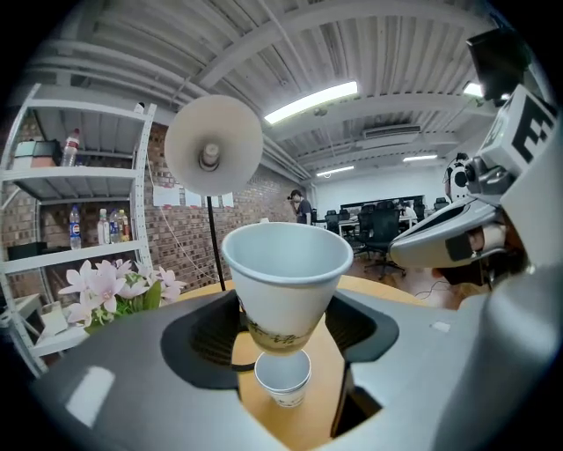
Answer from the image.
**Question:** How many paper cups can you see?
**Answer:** I can see two paper cups.

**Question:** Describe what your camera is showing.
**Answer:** A gripper is holding a paper cup above a wooden table in an office-like room with a lamp, pink flowers and metal shelves on the left and a robot arm on the right.

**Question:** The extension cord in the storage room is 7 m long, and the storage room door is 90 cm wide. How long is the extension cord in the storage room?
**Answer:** The extension cord is 7 m long.

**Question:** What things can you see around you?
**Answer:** I can see paper cups, a wooden table, a lamp, pink flowers, a metal shelf with bottles, office chairs, a robot arm and ceiling lights.

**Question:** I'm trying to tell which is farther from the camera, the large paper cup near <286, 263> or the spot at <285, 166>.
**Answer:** The spot at <285, 166>, I'd say.

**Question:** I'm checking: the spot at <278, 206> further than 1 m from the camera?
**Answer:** Yes.

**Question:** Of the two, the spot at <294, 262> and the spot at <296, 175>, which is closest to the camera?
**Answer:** The spot at <294, 262> is closer.

